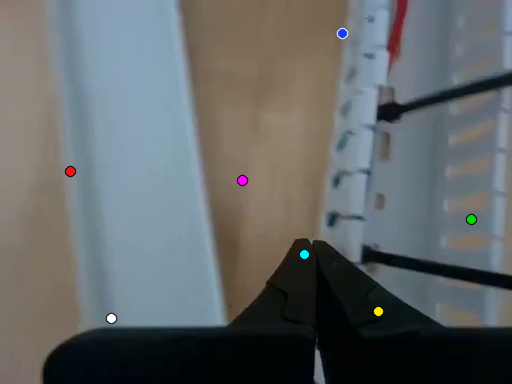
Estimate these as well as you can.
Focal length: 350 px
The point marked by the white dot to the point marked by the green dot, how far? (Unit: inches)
About 6.0 inches.
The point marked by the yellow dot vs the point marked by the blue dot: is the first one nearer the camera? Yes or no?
Yes.
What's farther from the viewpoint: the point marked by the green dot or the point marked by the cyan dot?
The point marked by the green dot.
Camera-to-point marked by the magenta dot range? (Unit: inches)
About 5.8 inches.
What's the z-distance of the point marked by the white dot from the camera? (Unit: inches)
About 5.5 inches.
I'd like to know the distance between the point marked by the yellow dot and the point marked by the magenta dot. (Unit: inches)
About 3.8 inches.
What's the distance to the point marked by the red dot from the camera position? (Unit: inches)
About 5.8 inches.
